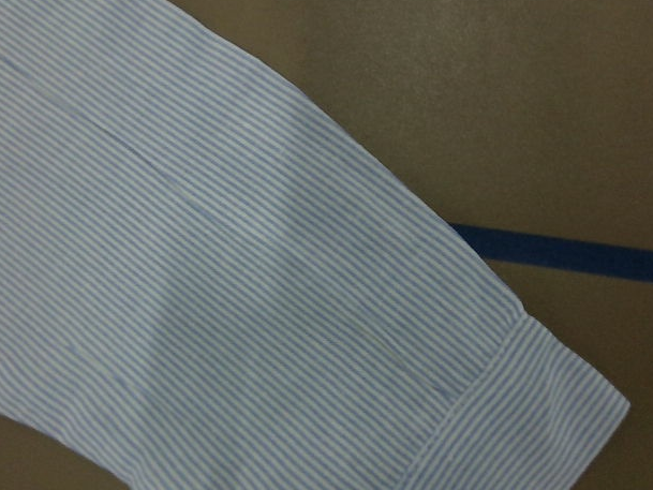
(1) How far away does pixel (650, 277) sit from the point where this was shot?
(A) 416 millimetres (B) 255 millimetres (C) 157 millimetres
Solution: C
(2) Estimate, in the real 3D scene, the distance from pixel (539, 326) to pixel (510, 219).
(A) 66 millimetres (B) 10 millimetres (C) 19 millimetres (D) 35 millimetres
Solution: D
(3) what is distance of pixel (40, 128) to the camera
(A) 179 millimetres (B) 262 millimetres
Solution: A
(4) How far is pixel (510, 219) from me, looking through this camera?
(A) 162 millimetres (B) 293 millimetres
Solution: A
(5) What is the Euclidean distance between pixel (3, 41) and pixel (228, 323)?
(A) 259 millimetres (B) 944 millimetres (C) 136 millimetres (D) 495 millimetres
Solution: C
